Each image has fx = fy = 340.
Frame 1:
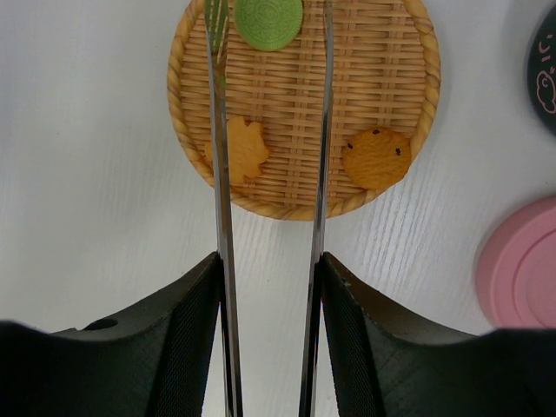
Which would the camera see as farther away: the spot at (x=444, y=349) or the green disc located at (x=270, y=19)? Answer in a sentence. The green disc located at (x=270, y=19) lies farther out.
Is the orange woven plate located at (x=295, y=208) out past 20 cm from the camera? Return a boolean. True
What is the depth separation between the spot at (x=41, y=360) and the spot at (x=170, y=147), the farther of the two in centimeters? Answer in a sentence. It's 22.1 cm farther away.
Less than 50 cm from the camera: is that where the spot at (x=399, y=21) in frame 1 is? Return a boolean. True
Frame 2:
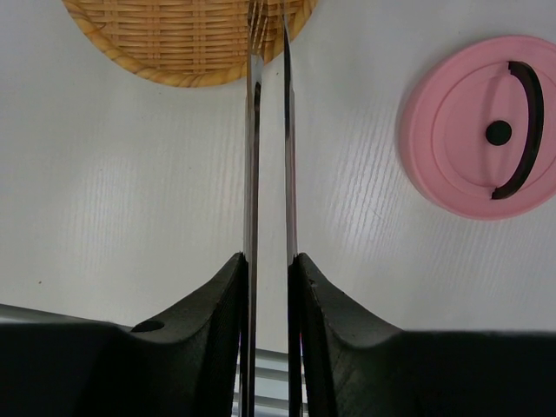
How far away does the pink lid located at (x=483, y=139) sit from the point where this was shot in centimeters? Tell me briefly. Depth: 23.2 cm.
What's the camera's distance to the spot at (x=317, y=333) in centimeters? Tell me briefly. About 7.2 cm.
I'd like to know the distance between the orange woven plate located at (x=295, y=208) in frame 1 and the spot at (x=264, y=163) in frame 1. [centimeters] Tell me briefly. Roughly 3.9 cm in a straight line.
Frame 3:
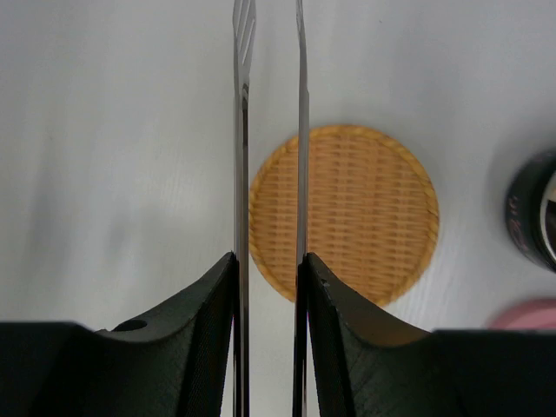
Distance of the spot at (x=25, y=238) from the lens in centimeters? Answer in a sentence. I'd estimate 39.8 cm.
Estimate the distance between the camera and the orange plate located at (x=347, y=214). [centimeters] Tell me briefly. Approximately 32.8 cm.
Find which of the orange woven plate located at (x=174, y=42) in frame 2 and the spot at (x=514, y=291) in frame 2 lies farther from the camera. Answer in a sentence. The spot at (x=514, y=291) in frame 2, it's more distant.
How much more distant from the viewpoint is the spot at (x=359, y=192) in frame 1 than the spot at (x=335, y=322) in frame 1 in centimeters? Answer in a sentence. The spot at (x=359, y=192) in frame 1 sits 12.2 cm further back.
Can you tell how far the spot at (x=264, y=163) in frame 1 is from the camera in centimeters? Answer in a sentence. I'd estimate 24.1 cm.
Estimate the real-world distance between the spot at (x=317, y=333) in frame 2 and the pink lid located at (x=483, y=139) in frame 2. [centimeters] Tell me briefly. Best guess: 22.1 cm.
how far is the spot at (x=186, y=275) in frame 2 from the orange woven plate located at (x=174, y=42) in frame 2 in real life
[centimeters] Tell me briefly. Just about 17.4 cm.
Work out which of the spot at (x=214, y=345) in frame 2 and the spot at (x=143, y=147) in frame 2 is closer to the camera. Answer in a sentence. The spot at (x=214, y=345) in frame 2 is nearer.
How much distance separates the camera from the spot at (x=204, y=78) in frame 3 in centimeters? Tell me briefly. Depth: 34.8 cm.
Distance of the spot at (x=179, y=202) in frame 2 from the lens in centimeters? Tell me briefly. About 26.7 cm.
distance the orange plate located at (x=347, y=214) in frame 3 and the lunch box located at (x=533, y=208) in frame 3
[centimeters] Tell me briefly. About 14.7 cm.
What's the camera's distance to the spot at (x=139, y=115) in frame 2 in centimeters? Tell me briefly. Looks like 25.1 cm.
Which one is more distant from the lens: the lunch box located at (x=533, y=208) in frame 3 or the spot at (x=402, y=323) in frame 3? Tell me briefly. Looks like the lunch box located at (x=533, y=208) in frame 3.
